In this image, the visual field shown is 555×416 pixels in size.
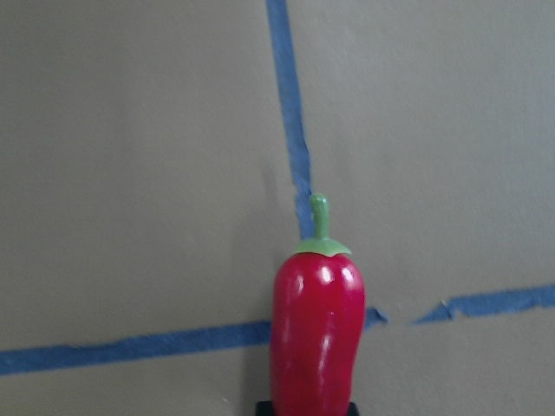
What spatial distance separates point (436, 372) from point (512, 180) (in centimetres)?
9.7

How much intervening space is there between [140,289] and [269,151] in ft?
0.28

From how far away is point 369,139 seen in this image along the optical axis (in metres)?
0.19

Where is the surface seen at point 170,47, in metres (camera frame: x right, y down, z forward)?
(-0.051, -0.077, 0.190)

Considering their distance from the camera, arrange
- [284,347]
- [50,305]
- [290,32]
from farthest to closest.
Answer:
[290,32] > [50,305] > [284,347]

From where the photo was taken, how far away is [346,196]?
18.7 centimetres

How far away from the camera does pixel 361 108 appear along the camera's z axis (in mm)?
193

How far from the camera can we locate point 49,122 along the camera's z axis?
18.3 cm

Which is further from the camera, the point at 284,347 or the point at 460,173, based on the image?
the point at 460,173

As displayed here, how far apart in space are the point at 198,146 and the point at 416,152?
103 mm

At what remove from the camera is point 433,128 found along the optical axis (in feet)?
0.64

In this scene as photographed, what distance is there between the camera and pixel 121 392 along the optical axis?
17.1cm

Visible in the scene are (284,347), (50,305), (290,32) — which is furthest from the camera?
(290,32)

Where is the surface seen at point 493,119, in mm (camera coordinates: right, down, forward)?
(105, -45, 196)

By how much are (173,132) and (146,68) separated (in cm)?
3.3

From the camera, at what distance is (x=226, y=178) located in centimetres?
18.5

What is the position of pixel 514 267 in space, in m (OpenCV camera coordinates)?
(0.111, 0.027, 0.188)

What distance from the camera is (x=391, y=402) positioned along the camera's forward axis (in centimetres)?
17.7

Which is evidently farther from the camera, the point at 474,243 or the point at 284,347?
the point at 474,243

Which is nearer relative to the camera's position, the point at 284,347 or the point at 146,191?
the point at 284,347

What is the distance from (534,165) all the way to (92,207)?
0.21m

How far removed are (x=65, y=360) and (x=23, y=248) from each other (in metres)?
0.05

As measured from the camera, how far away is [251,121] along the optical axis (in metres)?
0.19
